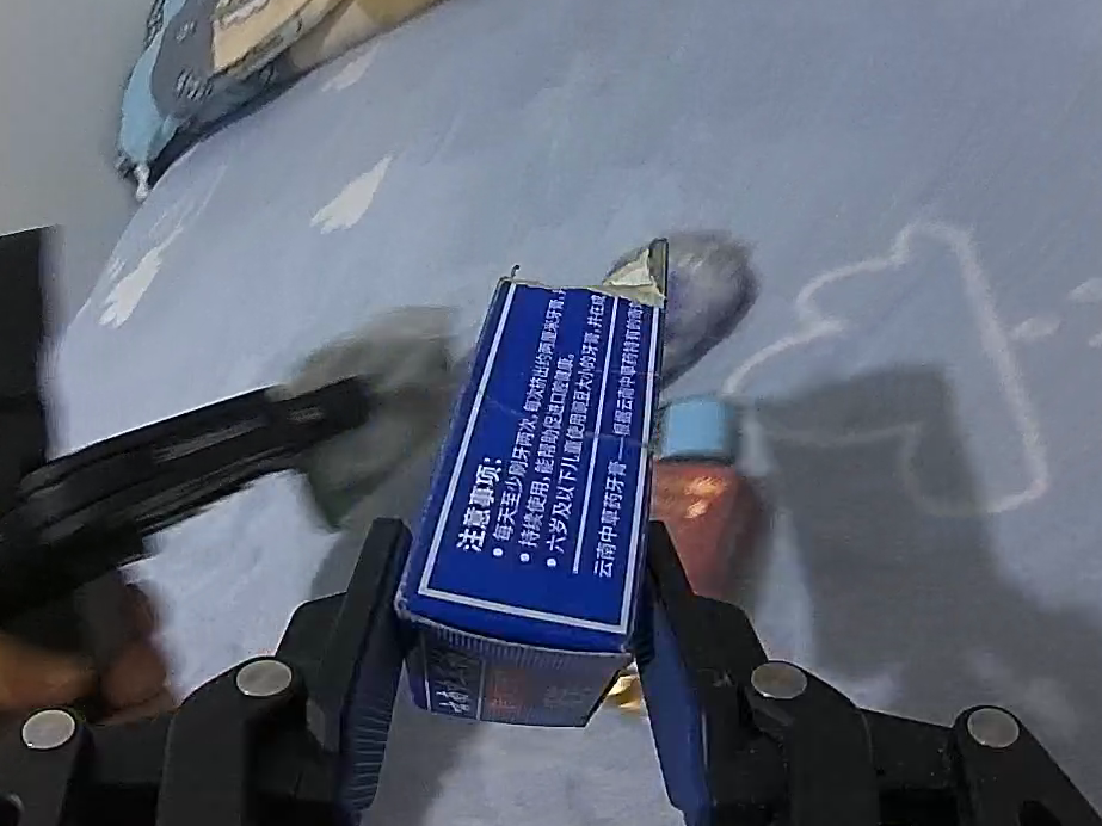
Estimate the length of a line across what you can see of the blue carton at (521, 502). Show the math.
Physical span ≈ 3.2 cm
Opposite edges: (428, 491), (647, 518)
Apparent span = √((647 - 428)² + (518 - 491)²) = 221 px
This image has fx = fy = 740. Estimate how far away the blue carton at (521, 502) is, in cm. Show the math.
Distance from the camera = focal length × physical span / apparent span = 740 × 3.2 / 221 = 10.7 cm
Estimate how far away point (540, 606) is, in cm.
9.3
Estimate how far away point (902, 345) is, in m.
0.23
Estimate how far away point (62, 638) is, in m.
0.16
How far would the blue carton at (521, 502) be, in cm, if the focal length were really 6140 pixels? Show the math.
Distance from the camera = focal length × physical span / apparent span = 6140 × 3.2 / 221 = 88.9 cm
